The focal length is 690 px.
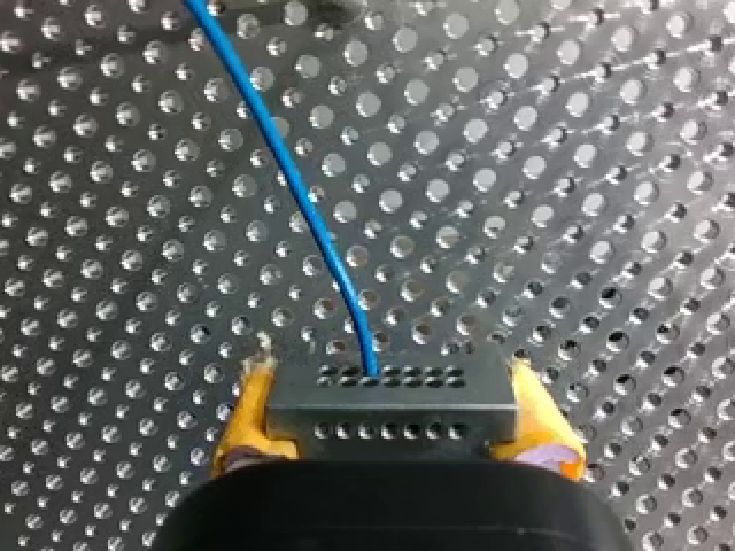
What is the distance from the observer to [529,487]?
80 mm

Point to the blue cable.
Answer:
(292, 184)

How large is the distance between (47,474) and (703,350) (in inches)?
12.47

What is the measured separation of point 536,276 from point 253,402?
194mm

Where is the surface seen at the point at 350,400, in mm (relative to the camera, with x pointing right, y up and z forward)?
(-3, -21, 113)

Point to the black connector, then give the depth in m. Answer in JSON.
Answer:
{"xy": [391, 396], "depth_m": 0.114}

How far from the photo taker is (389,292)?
0.301 meters

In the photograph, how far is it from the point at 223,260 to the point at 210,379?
59 mm

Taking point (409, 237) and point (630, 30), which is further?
point (409, 237)

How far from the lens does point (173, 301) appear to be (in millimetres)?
316

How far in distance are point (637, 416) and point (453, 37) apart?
0.585 ft

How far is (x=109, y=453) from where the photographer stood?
1.121 feet

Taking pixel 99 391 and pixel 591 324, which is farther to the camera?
pixel 99 391

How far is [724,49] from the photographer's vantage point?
259mm

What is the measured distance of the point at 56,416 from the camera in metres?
0.340

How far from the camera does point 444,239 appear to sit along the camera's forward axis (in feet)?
0.961

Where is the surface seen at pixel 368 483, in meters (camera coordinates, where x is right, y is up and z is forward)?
(0.000, -0.024, 0.080)

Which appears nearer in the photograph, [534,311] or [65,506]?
[534,311]

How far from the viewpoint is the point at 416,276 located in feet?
0.976
